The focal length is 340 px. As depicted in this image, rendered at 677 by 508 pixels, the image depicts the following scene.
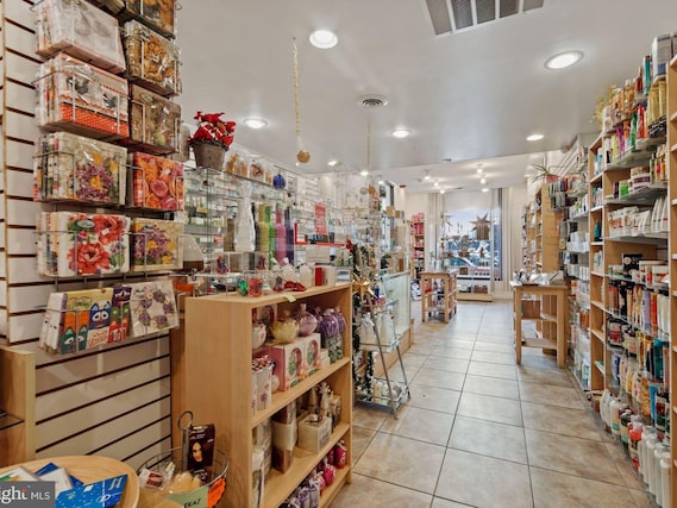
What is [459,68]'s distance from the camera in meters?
2.65

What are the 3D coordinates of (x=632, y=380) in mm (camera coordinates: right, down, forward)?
(1891, 810, 2127)

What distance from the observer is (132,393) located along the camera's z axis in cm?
140

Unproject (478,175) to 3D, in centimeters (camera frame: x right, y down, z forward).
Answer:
(321, -179, 771)

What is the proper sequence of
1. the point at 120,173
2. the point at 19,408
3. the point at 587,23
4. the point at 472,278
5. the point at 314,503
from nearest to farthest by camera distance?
the point at 19,408 → the point at 120,173 → the point at 314,503 → the point at 587,23 → the point at 472,278

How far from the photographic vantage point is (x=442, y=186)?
9.24 meters

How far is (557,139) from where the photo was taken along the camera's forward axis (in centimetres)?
437

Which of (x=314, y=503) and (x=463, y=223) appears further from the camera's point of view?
(x=463, y=223)

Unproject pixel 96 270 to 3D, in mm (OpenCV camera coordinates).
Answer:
(-792, 55, 1170)

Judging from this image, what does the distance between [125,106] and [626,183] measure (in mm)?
2871

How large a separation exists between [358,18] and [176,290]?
1888mm

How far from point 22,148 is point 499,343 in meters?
5.41

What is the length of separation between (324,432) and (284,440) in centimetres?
27

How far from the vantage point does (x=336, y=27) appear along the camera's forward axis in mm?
2198

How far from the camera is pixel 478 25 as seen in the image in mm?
2126

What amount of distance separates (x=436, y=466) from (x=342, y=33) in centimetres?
290

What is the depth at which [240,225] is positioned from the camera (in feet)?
5.23

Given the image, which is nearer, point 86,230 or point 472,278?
point 86,230

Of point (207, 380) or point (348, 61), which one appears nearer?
point (207, 380)

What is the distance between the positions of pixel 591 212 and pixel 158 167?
3344 millimetres

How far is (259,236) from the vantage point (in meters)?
1.70

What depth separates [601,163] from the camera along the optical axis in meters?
2.65

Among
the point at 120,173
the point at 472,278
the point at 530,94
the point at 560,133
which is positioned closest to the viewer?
the point at 120,173
